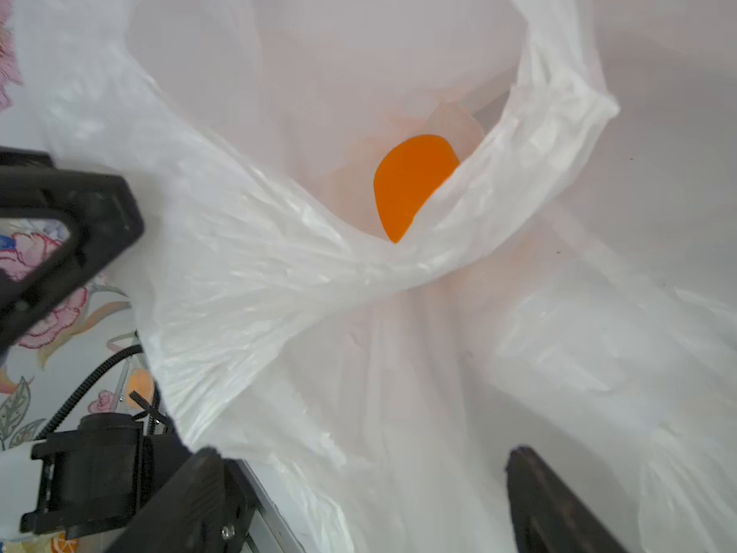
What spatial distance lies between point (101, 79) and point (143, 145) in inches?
0.63

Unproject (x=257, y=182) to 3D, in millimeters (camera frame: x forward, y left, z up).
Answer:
(101, 28, 23)

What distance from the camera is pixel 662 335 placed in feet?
0.656

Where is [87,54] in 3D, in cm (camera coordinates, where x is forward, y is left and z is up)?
(8.7, 6.4, 4.7)

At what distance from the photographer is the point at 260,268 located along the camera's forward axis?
11.0 cm

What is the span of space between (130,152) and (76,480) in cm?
34.6

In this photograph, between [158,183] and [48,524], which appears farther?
[48,524]

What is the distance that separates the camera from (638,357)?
205mm

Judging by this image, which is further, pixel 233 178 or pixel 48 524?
pixel 48 524

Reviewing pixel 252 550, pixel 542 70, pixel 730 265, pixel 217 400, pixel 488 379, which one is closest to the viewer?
pixel 542 70

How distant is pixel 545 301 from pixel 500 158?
0.532 feet

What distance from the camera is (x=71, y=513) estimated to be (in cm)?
32.9

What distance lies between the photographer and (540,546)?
0.085m

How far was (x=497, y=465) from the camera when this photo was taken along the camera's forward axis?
0.242 meters

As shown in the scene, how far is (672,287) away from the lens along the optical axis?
0.200 m

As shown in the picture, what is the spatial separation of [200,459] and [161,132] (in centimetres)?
7.2

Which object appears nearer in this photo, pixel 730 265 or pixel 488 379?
pixel 730 265

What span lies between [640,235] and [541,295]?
57mm

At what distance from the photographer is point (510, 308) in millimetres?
250

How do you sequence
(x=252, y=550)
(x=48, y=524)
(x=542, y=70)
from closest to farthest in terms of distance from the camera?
(x=542, y=70) → (x=48, y=524) → (x=252, y=550)

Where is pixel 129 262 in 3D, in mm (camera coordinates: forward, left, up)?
(115, 68, 4)

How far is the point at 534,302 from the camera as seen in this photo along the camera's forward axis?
0.241 metres

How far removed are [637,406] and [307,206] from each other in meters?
0.189
